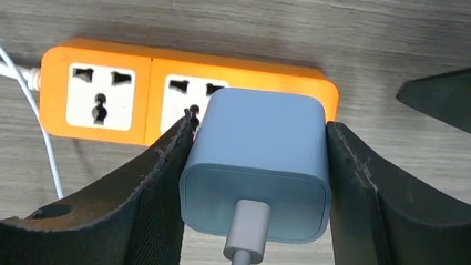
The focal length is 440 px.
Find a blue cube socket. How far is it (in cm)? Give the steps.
Position in the image: (259, 150)
Edges: (190, 157), (328, 172)
Size in the image = √((328 − 190)² + (172 − 157)²) = 139 px
Actual size ≈ 3.7 cm
Distance from the camera = focal length × actual size ÷ size in the image = 440 × 3.7 ÷ 139 = 11.7 cm
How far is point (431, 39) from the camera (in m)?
0.272
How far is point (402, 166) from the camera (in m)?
0.289
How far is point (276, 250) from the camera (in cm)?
29.2
